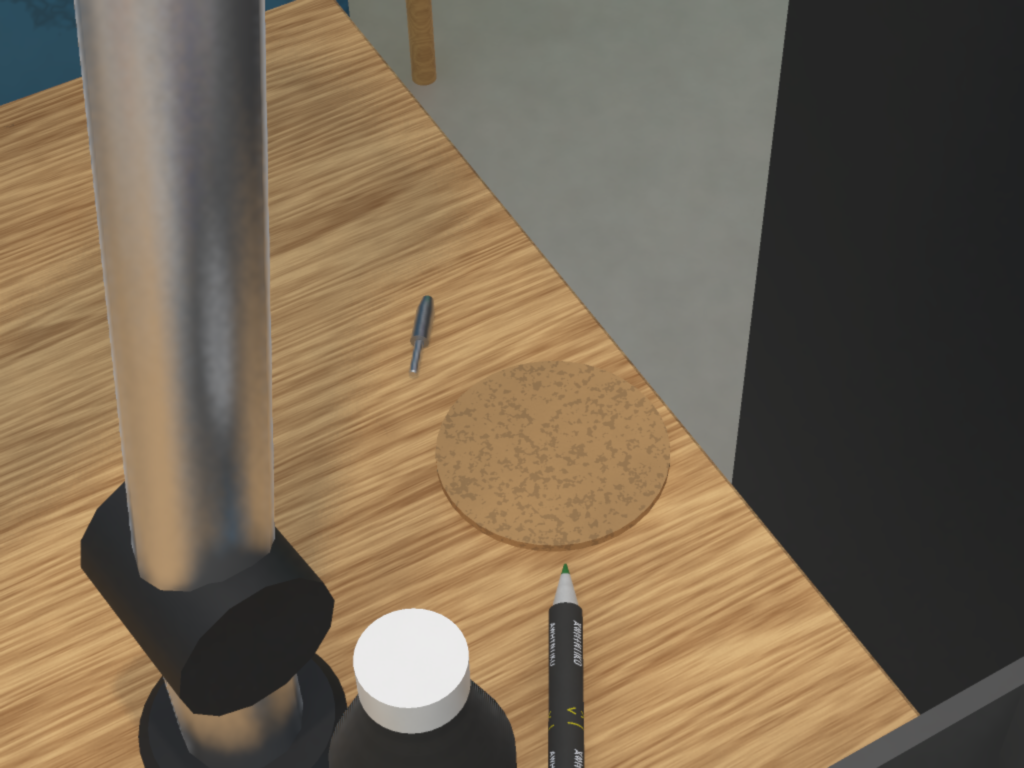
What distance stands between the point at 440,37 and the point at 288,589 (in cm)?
163.4

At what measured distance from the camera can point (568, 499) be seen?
0.703 metres

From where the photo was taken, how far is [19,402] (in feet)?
2.449

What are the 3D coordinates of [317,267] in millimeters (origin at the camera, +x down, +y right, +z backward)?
(-51, -85, -793)

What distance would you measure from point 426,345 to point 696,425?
0.975 metres

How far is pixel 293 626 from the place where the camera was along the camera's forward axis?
53.8 centimetres

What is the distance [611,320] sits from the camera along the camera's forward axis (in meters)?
1.799

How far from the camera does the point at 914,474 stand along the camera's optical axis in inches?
48.78

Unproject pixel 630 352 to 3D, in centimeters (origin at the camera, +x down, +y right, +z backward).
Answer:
(-3.1, 11.6, -177.1)

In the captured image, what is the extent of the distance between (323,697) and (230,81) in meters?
0.275

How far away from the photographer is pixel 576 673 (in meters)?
0.644

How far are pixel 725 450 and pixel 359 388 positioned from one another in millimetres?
980

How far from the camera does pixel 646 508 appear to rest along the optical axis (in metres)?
0.700

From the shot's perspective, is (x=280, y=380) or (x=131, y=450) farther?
(x=280, y=380)

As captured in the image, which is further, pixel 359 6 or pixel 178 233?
pixel 359 6

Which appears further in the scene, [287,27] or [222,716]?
[287,27]

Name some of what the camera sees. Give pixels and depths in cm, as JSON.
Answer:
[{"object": "coaster", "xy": [553, 456], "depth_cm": 71.7}]

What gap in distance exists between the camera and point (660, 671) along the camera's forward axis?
2.156 feet
